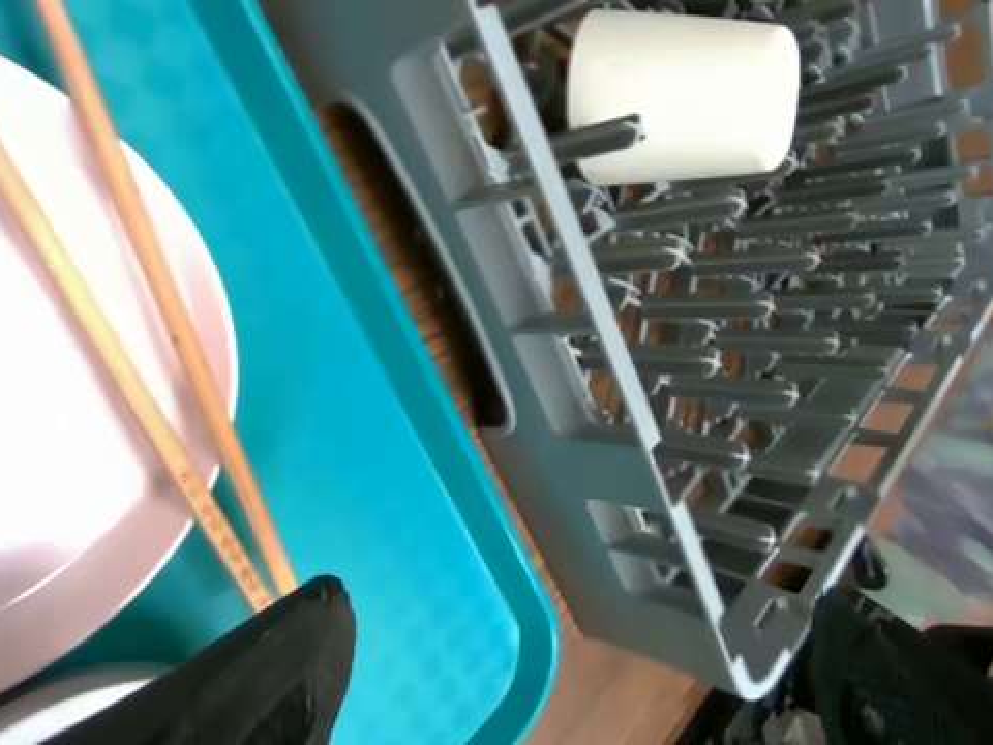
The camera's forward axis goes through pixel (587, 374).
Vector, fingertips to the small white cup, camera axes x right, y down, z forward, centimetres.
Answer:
[4.6, -15.1, 16.6]
